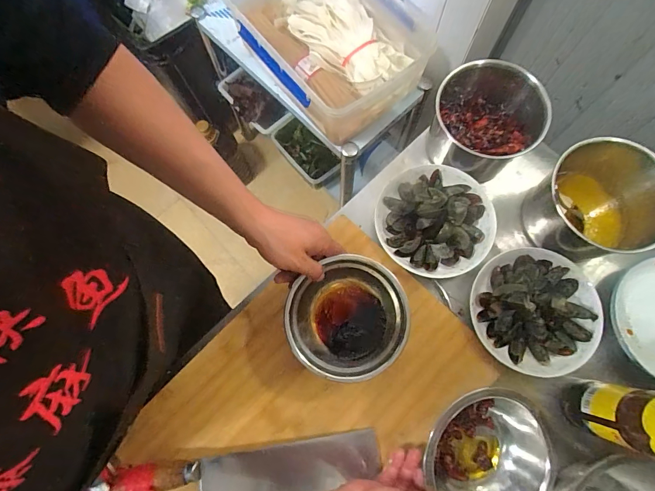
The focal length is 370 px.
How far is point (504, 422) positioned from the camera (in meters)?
0.467

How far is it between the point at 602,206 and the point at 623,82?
24.0 centimetres

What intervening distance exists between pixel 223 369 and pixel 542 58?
771 mm

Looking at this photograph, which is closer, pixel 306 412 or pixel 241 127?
pixel 306 412

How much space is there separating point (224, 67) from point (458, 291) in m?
0.991

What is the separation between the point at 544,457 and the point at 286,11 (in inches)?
37.95

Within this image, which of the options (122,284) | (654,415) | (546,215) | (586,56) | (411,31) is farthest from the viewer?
(411,31)

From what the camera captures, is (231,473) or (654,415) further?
(231,473)

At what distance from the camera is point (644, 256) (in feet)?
1.712

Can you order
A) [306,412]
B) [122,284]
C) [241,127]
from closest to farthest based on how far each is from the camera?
1. [122,284]
2. [306,412]
3. [241,127]

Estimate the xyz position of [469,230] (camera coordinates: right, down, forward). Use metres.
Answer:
(0.211, -0.023, 0.543)

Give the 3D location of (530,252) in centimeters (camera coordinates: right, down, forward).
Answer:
(29.1, 1.0, 52.5)

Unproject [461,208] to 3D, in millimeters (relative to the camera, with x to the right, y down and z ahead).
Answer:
(197, -54, 539)

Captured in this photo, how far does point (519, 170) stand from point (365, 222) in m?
0.269

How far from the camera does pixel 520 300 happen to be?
0.493 m

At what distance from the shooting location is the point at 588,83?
64.8cm

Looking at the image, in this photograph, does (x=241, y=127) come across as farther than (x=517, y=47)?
Yes

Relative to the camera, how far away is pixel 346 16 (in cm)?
83.7

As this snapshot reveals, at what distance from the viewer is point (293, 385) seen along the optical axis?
502mm

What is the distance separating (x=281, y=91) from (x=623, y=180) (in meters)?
0.698

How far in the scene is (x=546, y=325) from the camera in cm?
49.6

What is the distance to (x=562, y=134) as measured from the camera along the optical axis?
73.8 centimetres

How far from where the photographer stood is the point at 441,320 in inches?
20.11
